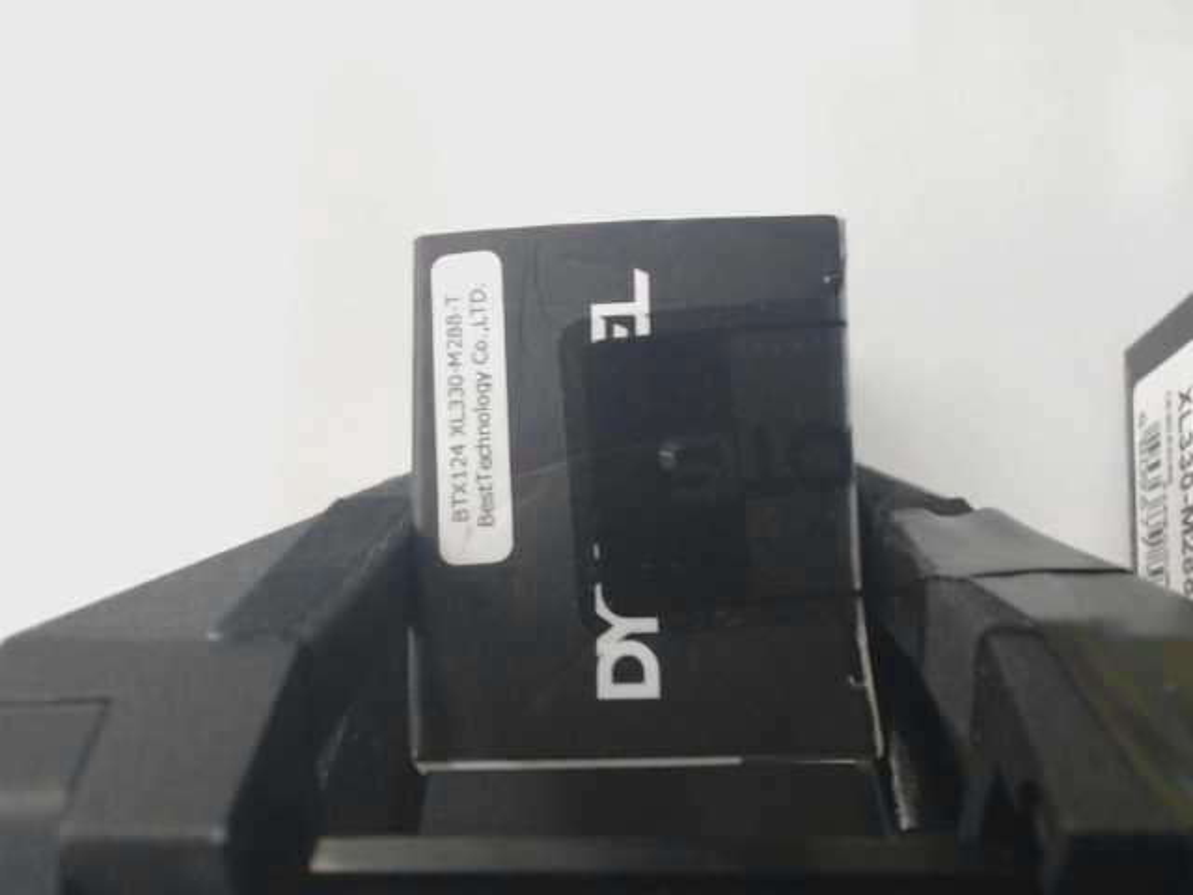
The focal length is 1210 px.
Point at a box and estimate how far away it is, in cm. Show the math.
Pixel: (636, 517)
Edges: (626, 222), (646, 763)
Size in pixels = sqrt((646 - 626)**2 + (763 - 222)**2) = 541 px
True size ~ 5.7 cm
Depth = focal length * true size / size in pixels = 1210 * 5.7 / 541 = 12.7 cm
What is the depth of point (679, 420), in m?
0.128
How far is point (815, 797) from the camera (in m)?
0.122
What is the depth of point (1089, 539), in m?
0.178
